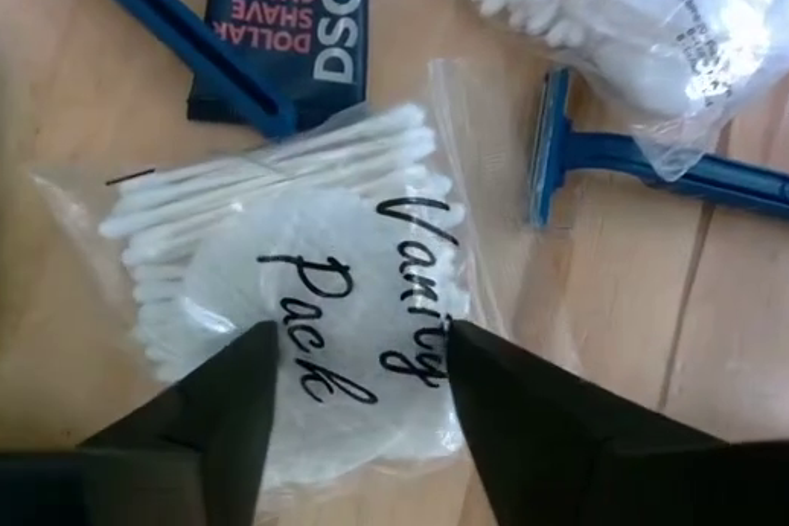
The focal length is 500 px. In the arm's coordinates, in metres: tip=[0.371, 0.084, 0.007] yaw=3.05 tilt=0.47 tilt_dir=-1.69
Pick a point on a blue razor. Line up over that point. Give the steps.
Blue razor: pixel (606, 151)
Where the gripper would land: (373, 349)
Offset right in the picture ≈ 0.056 m
Offset up in the picture ≈ 0.046 m
Picture right, in the arm's axes = (cos(yaw), sin(yaw)) = (cos(3.05), sin(3.05)) = (-0.996, 0.091)
Picture up, in the arm's axes = (-sin(yaw), cos(yaw)) = (-0.091, -0.996)
Move = offset right · picture right + offset up · picture up = 0.056 · (-0.996, 0.091) + 0.046 · (-0.091, -0.996) = (-0.060, -0.041) m
Goal = tip + move = (0.371, 0.084) + (-0.060, -0.041) = (0.311, 0.043) m
Length of the move = √((-0.060)² + (-0.041)²) = 0.073 m
Lined up already (within 0.02 m)? 0.073 ≥ 0.02, so no
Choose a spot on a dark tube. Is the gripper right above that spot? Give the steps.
Dark tube: pixel (282, 38)
Where the gripper would land: (373, 349)
Offset right in the picture ≈ -0.022 m
Offset up in the picture ≈ 0.075 m
Picture right, in the arm's axes = (cos(yaw), sin(yaw)) = (cos(3.05), sin(3.05)) = (-0.996, 0.091)
Picture up, in the arm's axes = (-sin(yaw), cos(yaw)) = (-0.091, -0.996)
Move = offset right · picture right + offset up · picture up = -0.022 · (-0.996, 0.091) + 0.075 · (-0.091, -0.996) = (0.015, -0.077) m
Goal = tip + move = (0.371, 0.084) + (0.015, -0.077) = (0.386, 0.007) m
Length of the move = √(0.015² + (-0.077)²) = 0.078 m
Lined up (within 0.02 m)? 0.078 ≥ 0.02, so no
